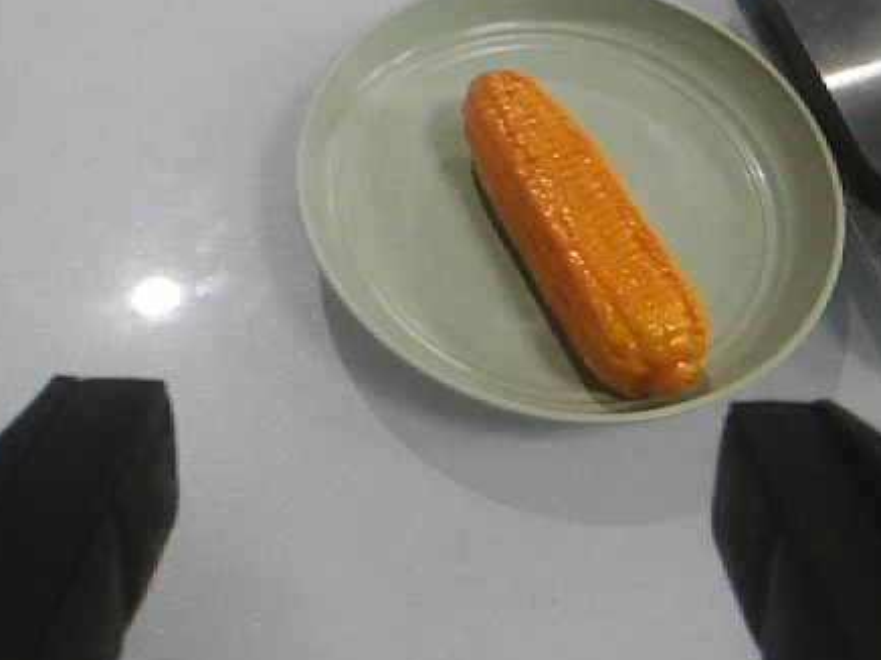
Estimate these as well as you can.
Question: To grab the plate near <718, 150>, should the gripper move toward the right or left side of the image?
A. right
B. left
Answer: A

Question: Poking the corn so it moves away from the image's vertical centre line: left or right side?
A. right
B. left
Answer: B

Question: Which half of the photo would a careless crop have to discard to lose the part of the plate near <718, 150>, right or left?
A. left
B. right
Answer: B

